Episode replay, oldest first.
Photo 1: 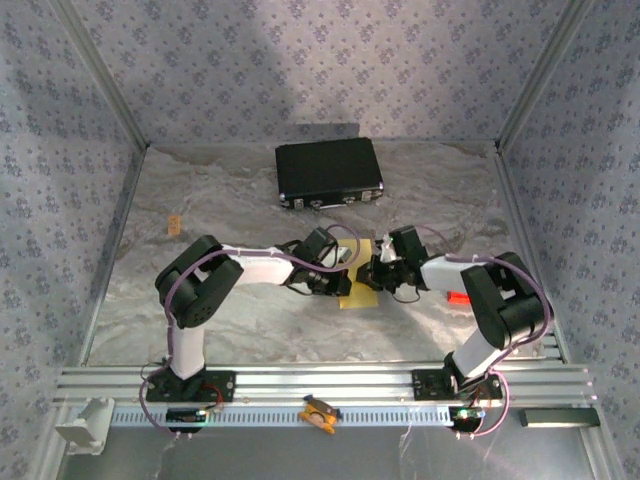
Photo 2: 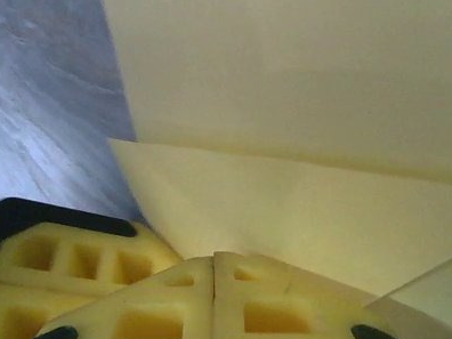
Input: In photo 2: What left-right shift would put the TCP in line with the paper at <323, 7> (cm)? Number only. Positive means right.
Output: 1.8
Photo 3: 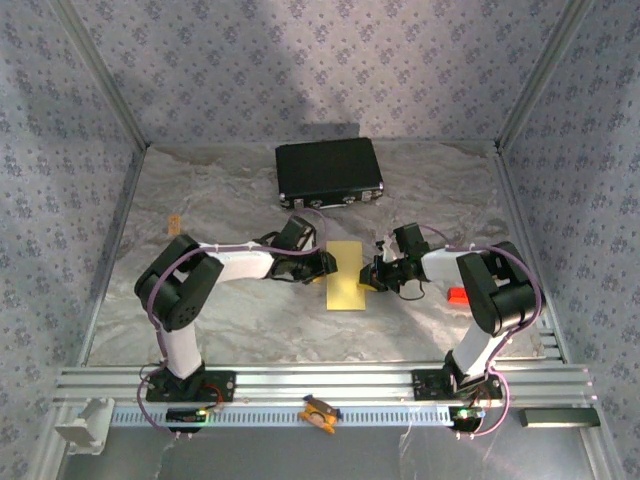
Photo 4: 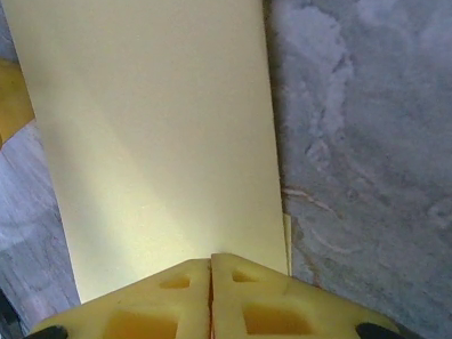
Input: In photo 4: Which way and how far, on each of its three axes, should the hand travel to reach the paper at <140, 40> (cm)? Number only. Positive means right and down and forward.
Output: (-1.4, -4.7, 1.5)
